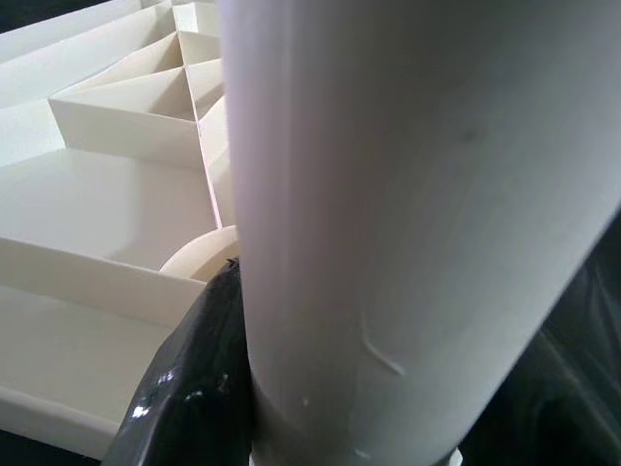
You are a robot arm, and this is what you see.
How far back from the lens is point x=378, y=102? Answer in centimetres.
4 centimetres.
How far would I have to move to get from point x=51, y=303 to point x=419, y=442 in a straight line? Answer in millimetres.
166 millimetres.
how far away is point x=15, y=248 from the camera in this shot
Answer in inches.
6 inches.
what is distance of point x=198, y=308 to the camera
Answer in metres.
0.07 metres.
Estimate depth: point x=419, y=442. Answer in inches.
2 inches.
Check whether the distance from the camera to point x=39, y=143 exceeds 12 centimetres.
Yes.
